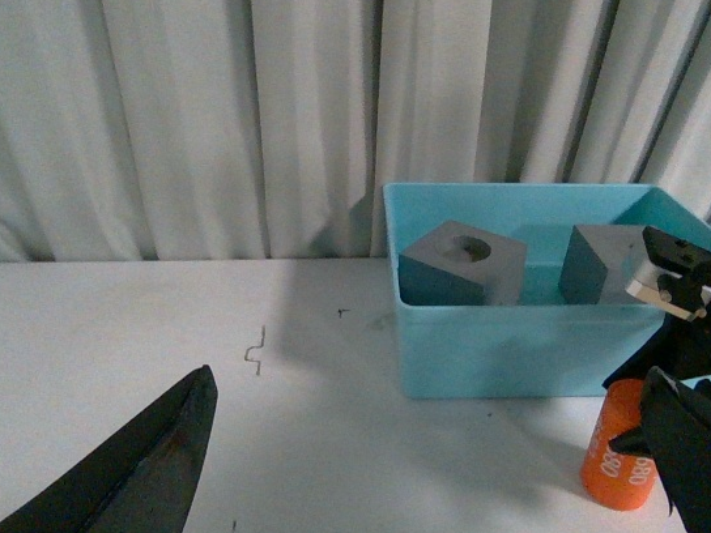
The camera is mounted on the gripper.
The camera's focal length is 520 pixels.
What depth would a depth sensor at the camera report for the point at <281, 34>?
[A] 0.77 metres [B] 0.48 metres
[B] 0.48 metres
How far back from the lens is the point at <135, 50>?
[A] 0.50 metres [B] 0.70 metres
[A] 0.50 metres
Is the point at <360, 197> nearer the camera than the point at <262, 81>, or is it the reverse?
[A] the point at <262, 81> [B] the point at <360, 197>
[A] the point at <262, 81>
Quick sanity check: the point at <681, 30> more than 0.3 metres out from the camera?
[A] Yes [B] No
[A] Yes
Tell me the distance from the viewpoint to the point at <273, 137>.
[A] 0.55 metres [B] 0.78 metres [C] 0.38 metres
[A] 0.55 metres
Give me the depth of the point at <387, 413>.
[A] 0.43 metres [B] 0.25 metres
[A] 0.43 metres
